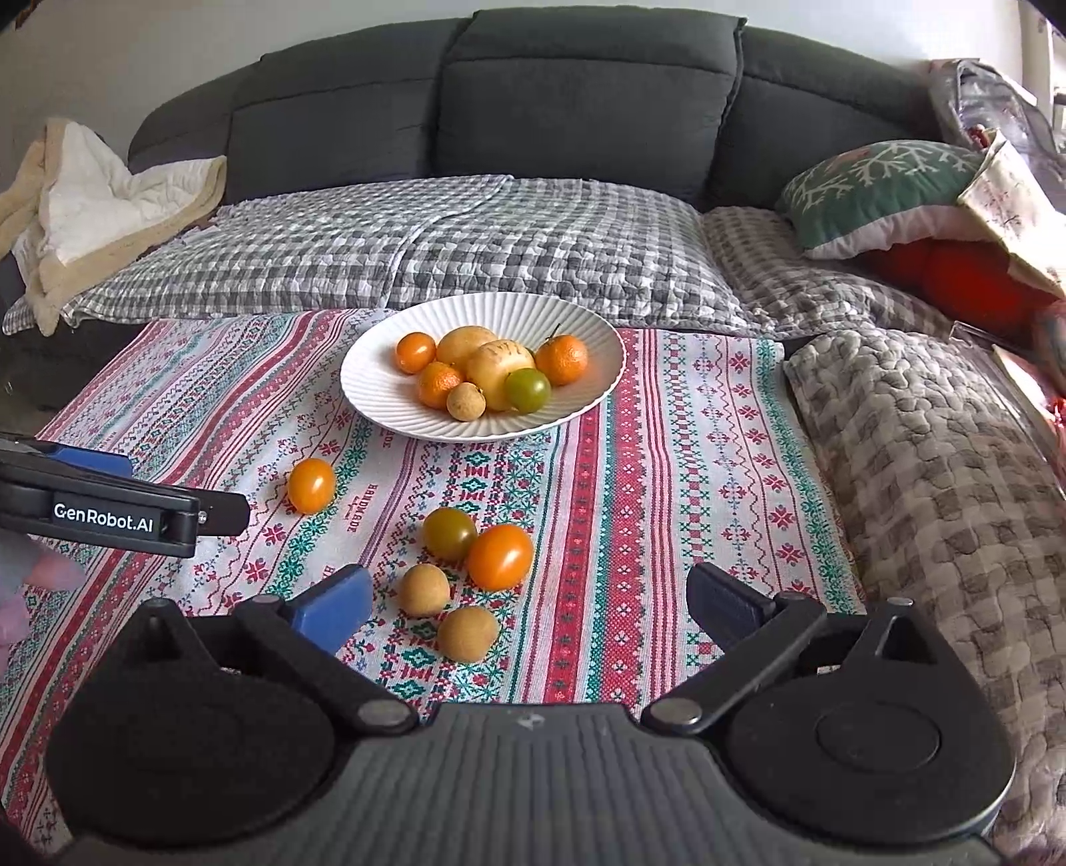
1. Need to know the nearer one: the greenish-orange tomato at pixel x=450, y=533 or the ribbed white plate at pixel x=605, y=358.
greenish-orange tomato
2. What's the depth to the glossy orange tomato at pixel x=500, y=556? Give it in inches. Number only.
9.6
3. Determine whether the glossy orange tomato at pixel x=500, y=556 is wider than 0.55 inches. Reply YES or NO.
YES
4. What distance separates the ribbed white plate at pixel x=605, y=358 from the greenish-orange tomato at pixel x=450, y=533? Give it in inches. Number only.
7.2
